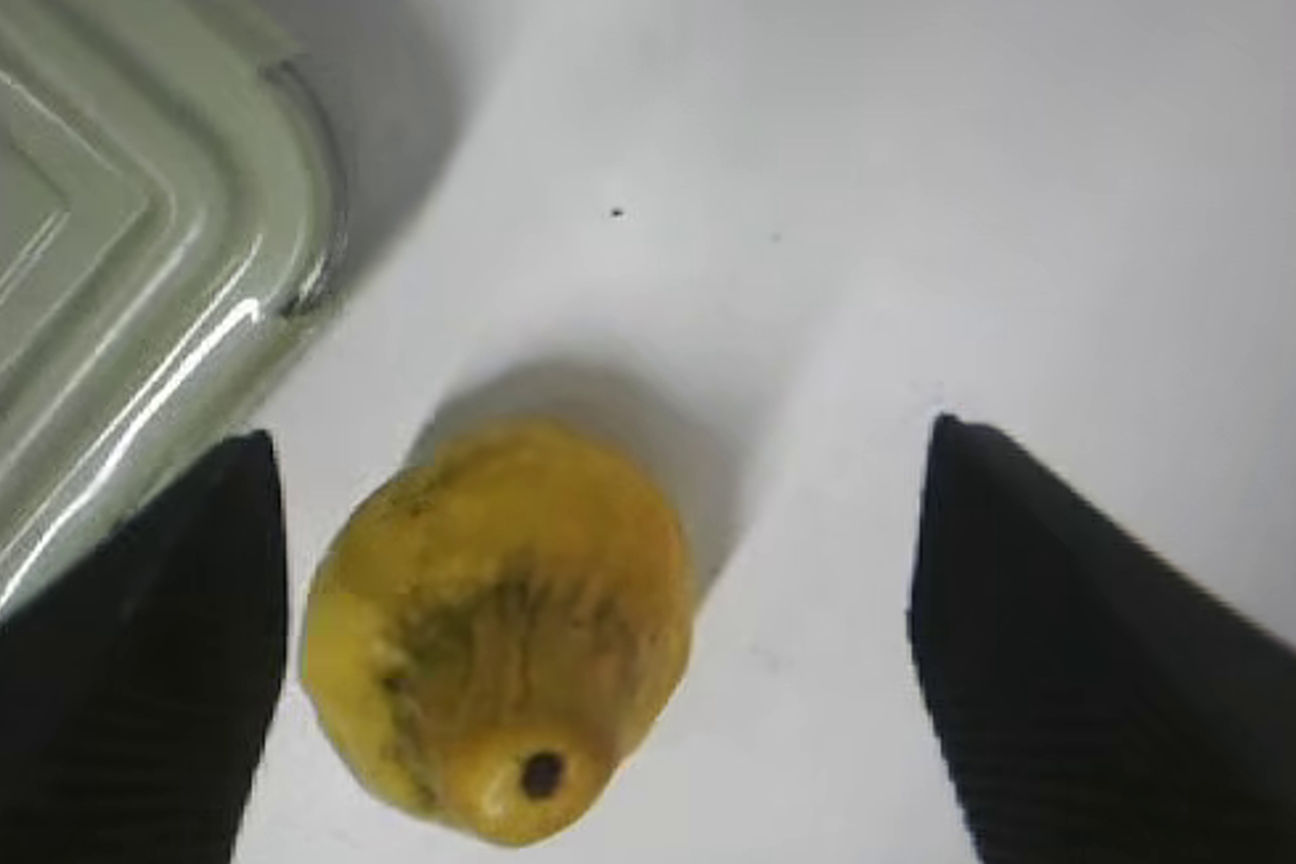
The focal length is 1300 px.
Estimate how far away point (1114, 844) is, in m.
0.081
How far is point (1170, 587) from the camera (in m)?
0.090
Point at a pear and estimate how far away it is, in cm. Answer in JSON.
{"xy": [504, 629], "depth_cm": 20.3}
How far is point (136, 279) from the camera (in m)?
0.213
